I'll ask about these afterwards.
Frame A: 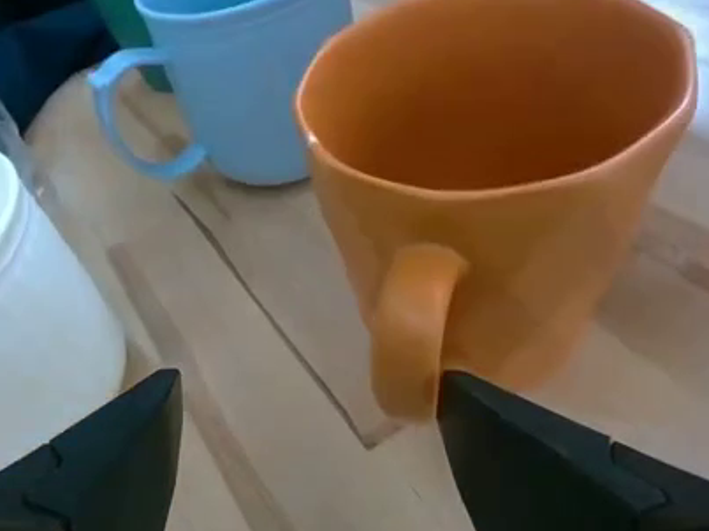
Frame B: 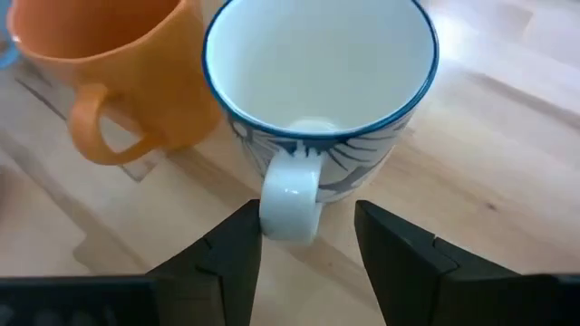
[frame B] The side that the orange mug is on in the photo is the left.
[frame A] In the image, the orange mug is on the right.
